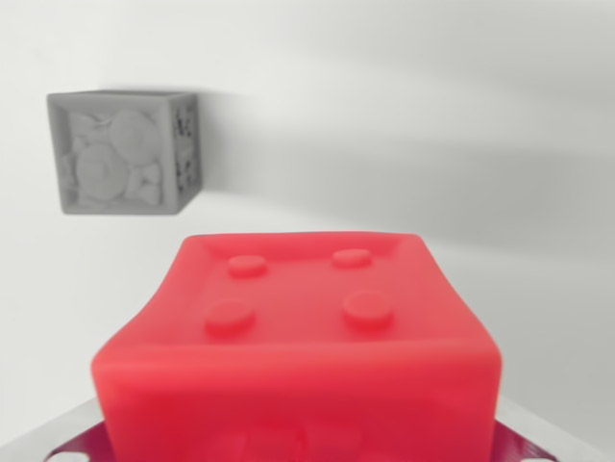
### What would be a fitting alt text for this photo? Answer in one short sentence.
A large red block with round bumps sits in front of a smaller grey cube on a pale surface.

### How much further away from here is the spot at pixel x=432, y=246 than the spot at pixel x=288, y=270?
19.3 centimeters

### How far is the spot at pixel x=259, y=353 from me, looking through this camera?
6.8 centimeters

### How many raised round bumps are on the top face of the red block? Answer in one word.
Four

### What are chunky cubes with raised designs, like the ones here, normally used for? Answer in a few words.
Children's play and stacking

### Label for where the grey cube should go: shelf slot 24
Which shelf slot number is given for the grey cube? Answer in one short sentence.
The grey cube should go in shelf slot 24.

